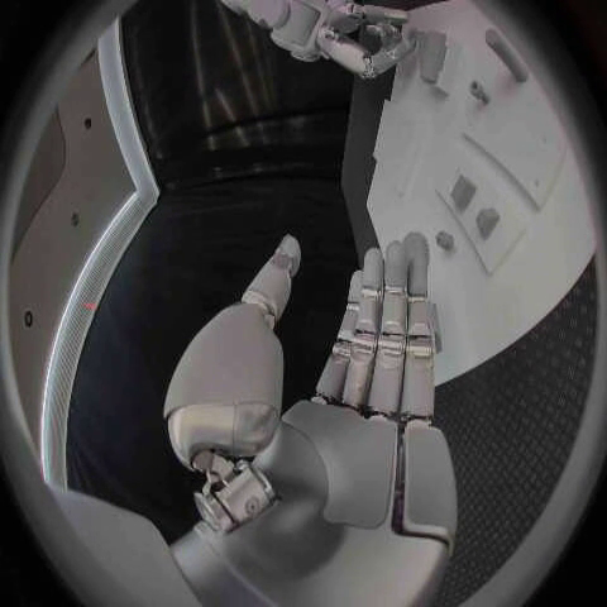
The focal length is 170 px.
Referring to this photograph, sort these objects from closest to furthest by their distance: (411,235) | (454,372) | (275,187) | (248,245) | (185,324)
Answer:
(454,372)
(411,235)
(185,324)
(248,245)
(275,187)

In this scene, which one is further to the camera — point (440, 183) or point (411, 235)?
point (411, 235)

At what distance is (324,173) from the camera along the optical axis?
124.6 centimetres

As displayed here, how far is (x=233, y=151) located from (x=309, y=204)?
73.1cm

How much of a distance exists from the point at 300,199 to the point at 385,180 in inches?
38.71

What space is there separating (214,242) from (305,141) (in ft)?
2.868

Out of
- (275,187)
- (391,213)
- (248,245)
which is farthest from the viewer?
(275,187)

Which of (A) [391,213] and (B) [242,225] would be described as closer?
(A) [391,213]

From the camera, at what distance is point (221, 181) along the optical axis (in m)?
1.273

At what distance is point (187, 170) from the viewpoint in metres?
1.137

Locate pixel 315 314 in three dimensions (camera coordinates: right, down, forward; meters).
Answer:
(0.048, 0.036, 0.807)

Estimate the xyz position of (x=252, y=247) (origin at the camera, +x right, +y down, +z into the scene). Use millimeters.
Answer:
(-311, -270, 967)

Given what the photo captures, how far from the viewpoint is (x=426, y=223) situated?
0.193 meters

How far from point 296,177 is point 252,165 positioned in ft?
1.238

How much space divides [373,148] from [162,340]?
108.5 cm

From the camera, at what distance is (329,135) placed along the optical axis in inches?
40.26

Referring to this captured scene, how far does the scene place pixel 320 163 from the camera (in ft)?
3.889

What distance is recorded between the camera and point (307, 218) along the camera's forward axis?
108.5cm

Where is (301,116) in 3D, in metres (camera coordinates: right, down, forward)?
(-0.026, -1.050, 0.937)

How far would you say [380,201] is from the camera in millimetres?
335

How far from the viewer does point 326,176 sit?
125.8 cm

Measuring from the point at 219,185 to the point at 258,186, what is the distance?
0.377 m

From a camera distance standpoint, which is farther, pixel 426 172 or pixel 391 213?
pixel 391 213
